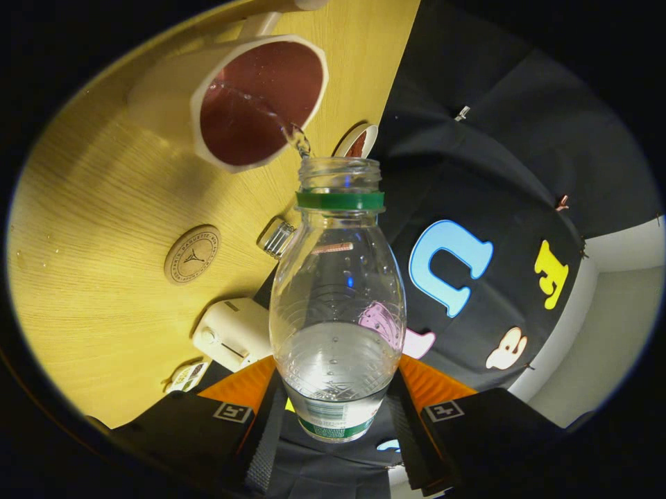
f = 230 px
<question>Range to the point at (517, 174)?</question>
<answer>approximately 73.3 cm</answer>
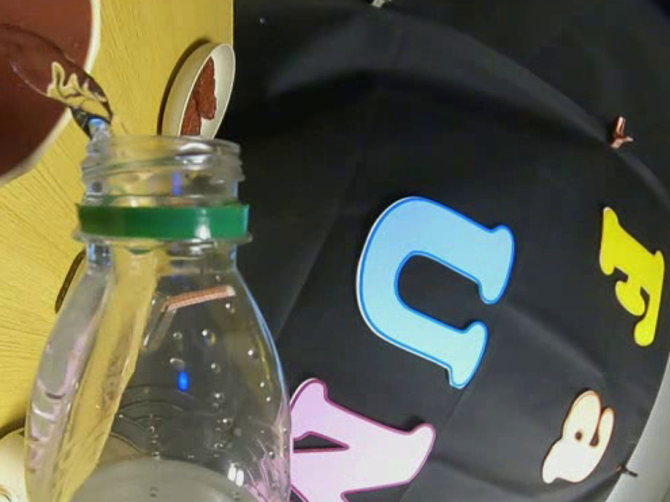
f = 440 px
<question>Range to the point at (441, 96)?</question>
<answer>approximately 93.4 cm</answer>
